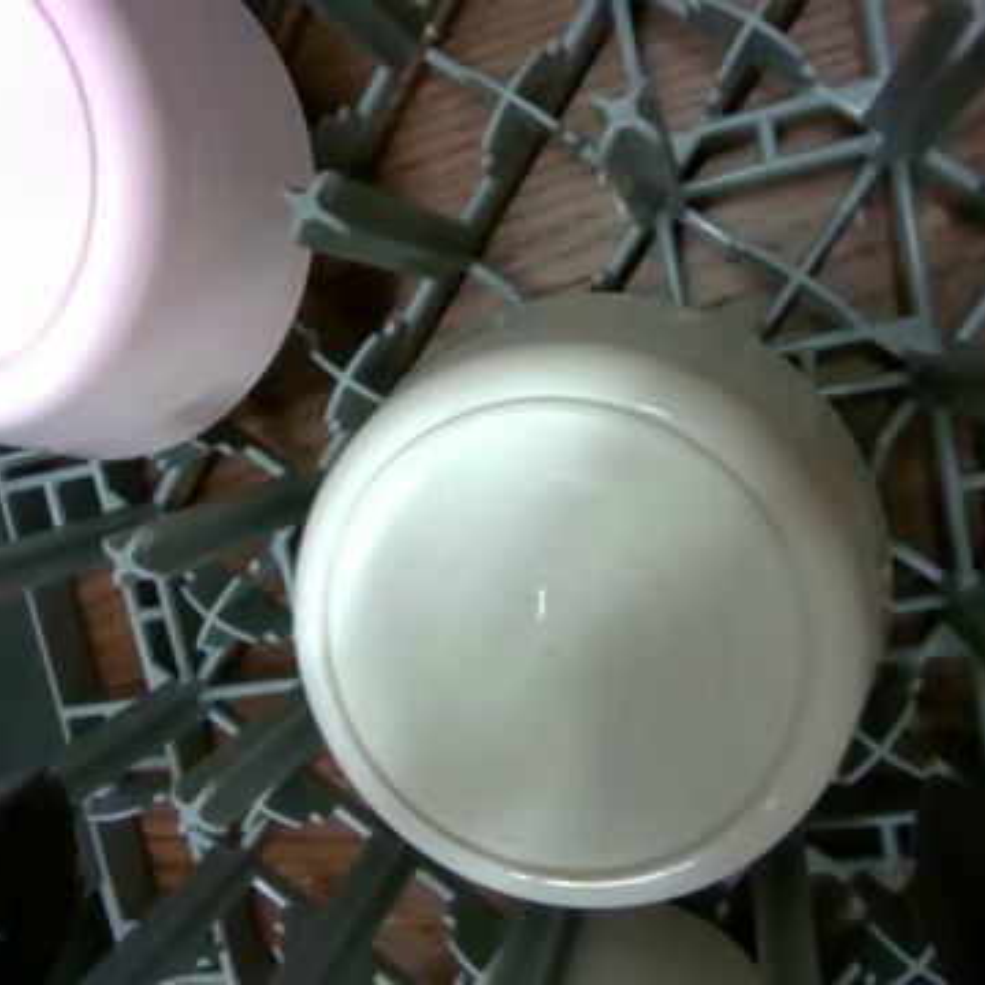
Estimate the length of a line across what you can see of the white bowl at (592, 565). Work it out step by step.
True size ~ 9.3 cm
Edges: (362, 429), (832, 774)
Size in the image = sqrt((832 - 362)**2 + (774 - 429)**2) = 583 px
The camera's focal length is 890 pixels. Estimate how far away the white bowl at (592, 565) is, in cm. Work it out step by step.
Depth = focal length * true size / size in the image = 890 * 9.3 / 583 = 14.2 cm
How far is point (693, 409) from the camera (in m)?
0.133
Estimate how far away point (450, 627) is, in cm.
14.8
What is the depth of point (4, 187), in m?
0.155
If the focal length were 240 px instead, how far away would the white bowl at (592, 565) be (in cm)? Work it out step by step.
Depth = focal length * true size / size in the image = 240 * 9.3 / 583 = 3.8 cm
